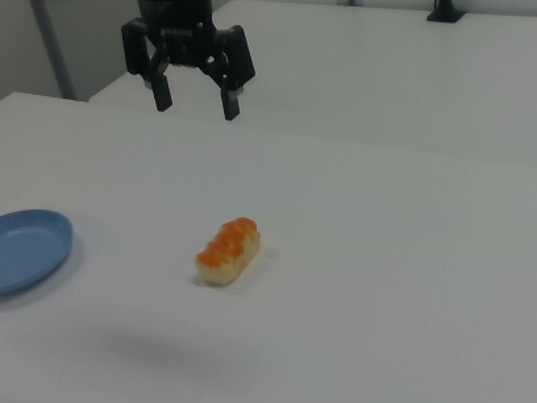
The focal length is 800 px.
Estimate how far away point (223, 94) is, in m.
0.86
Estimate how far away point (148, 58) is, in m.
0.91
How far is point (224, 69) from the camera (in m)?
0.87
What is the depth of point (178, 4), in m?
0.81
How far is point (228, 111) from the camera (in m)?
0.87
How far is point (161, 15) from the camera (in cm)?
81.0
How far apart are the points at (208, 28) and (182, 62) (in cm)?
5.3
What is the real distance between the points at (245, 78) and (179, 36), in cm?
8.3
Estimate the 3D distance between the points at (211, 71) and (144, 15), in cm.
8.9
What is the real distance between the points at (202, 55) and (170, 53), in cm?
4.2
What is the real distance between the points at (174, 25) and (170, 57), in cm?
6.0
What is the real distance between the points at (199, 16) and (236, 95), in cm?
9.6
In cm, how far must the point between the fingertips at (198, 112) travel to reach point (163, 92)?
4.7
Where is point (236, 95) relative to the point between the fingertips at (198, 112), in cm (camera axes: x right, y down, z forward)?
4.7, -1.6, -3.5
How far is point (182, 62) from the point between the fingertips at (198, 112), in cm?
6.7
